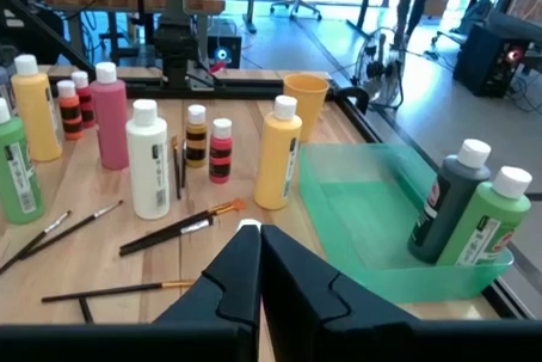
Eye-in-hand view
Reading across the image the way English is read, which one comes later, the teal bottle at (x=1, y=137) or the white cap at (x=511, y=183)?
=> The white cap.
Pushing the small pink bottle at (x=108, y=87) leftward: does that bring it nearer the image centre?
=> No.
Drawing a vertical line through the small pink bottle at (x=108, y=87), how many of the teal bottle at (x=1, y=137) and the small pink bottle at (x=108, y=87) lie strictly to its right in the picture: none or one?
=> None.
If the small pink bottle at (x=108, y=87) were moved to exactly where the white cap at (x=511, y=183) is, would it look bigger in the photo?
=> Yes.
